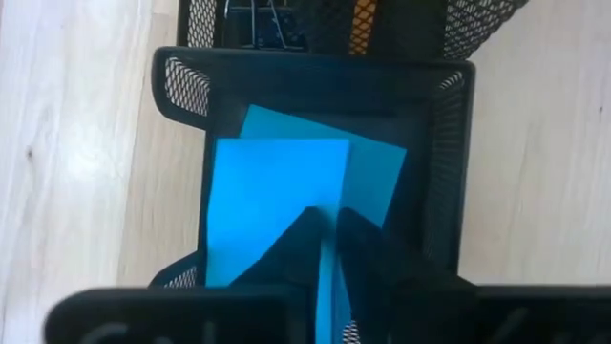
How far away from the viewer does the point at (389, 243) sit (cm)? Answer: Around 7.4 cm.
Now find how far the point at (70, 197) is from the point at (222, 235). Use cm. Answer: Around 11.8 cm.
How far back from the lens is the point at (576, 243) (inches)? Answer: Around 5.1 in.
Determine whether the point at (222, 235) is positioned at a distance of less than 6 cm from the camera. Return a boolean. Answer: False
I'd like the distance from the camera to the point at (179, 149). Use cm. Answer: Around 16.3 cm.
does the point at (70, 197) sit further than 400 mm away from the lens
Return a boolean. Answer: False
